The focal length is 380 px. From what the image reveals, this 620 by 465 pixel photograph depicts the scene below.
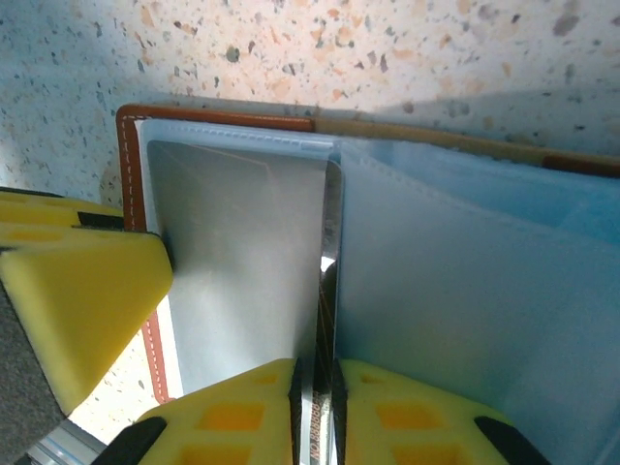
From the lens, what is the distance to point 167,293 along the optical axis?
0.10 metres

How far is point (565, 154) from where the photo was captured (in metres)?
0.06

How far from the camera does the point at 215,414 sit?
0.226 feet

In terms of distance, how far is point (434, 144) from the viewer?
2.69 inches

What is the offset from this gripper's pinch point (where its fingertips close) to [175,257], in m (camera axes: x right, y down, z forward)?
(-0.039, -0.029, 0.011)

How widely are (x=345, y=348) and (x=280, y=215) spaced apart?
0.108 feet

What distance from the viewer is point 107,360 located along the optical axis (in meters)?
0.08

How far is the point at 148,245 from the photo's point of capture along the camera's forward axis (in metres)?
0.10

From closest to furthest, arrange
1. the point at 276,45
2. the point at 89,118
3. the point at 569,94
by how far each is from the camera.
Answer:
the point at 569,94, the point at 276,45, the point at 89,118

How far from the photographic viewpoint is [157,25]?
9.2 centimetres

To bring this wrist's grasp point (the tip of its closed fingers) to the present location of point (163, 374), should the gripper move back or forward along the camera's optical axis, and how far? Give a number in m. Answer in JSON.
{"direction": "forward", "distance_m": 0.037}

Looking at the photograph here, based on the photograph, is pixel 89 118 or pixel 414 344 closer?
pixel 414 344

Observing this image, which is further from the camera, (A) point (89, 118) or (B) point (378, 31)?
(A) point (89, 118)

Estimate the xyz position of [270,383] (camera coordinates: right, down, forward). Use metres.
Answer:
(-0.008, 0.030, 0.076)

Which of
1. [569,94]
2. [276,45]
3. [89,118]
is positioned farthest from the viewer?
[89,118]

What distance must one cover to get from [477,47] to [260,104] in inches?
1.78

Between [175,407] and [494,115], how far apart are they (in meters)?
0.07

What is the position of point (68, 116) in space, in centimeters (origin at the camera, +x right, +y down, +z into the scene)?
(-7.8, -3.9, 12.1)

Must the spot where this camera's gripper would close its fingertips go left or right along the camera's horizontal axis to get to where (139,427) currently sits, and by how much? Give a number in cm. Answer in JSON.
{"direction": "left", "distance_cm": 2.9}

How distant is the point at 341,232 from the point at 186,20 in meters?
0.06

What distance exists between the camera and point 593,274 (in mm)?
57

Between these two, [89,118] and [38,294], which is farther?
[89,118]

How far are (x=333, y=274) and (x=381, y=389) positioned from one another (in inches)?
0.95

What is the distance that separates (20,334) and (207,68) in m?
0.07

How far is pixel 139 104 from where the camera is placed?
102 mm

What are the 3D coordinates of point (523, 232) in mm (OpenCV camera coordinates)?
(34, -1, 61)

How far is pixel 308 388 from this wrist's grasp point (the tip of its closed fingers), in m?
0.004
